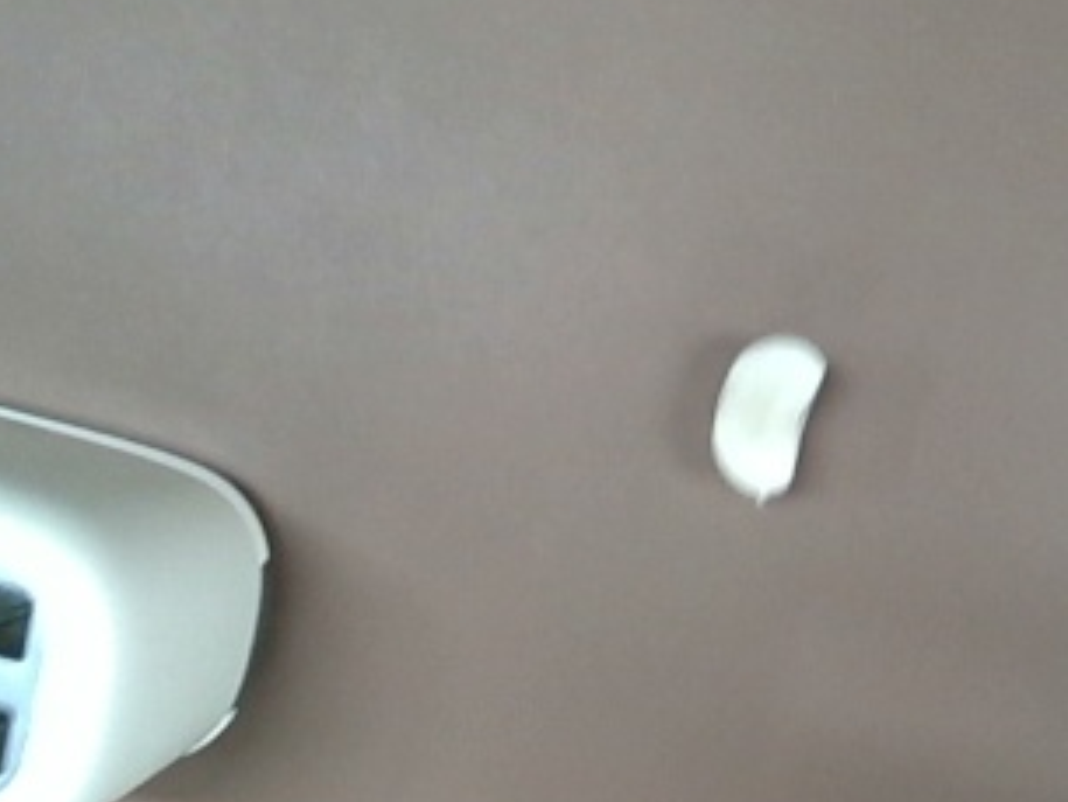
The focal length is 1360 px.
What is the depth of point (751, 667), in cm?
61.6
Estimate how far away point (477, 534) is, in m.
0.609
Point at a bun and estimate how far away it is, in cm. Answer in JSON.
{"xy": [765, 422], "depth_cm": 58.4}
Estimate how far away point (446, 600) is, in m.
0.614
